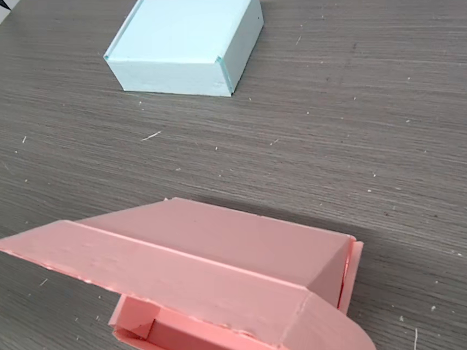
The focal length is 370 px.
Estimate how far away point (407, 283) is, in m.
0.256
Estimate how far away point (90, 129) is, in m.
0.431
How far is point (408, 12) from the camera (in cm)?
36.9
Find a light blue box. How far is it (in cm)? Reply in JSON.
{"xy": [184, 40], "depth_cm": 38.4}
